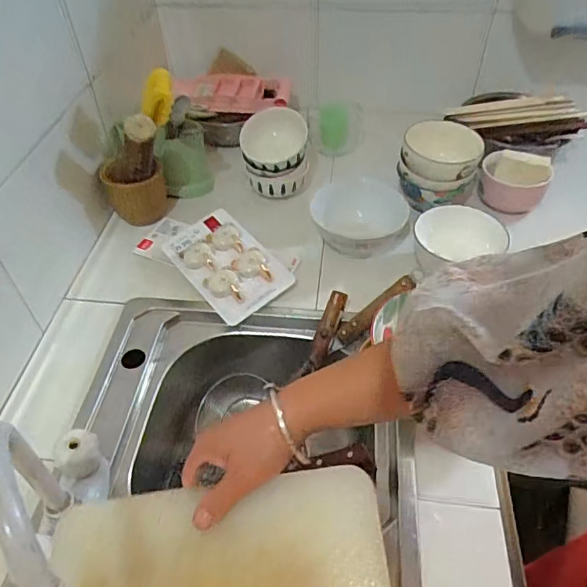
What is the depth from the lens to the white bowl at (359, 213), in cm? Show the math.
Edges: (309, 211), (410, 212)
Real size parallel to the image plane ≈ 15.5 cm
Apparent size = √((410 − 309)² + (212 − 211)²) = 101 px
Focal length ≈ 510 px
Depth = focal length × real size / apparent size = 510 × 15.5 / 101 = 78.3 cm
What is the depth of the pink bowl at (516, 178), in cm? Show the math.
Edges: (479, 182), (550, 182)
Real size parallel to the image plane ≈ 12.0 cm
Apparent size = 550 − 479 = 71 px
Depth = focal length × real size / apparent size = 510 × 12.0 / 71 = 86.2 cm
